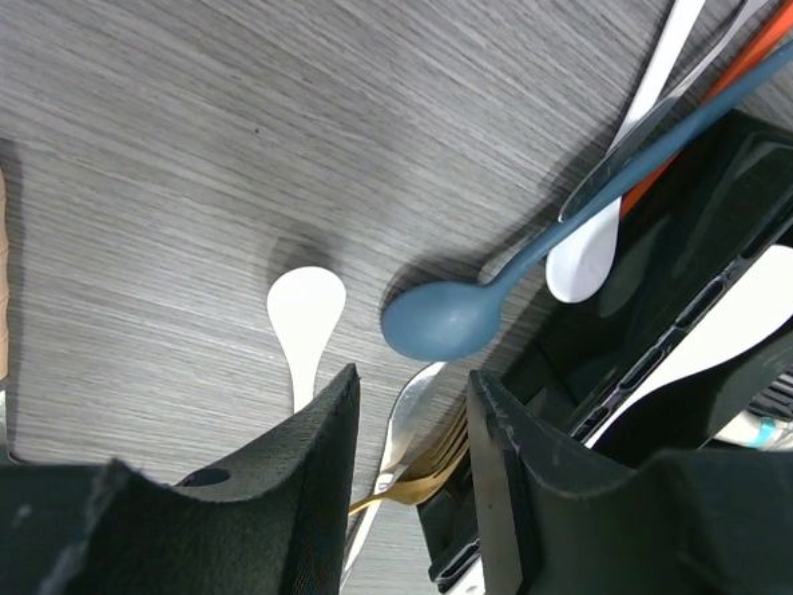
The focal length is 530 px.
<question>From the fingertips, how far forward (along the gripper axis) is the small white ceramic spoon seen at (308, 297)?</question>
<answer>~3.0cm</answer>
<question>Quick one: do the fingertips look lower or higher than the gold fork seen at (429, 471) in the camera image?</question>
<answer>higher</answer>
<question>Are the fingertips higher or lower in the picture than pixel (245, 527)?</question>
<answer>higher</answer>
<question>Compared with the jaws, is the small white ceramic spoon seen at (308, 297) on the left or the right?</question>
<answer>left</answer>
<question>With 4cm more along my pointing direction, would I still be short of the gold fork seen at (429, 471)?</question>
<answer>no</answer>
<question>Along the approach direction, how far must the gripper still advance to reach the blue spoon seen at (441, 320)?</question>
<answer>~3.6cm</answer>
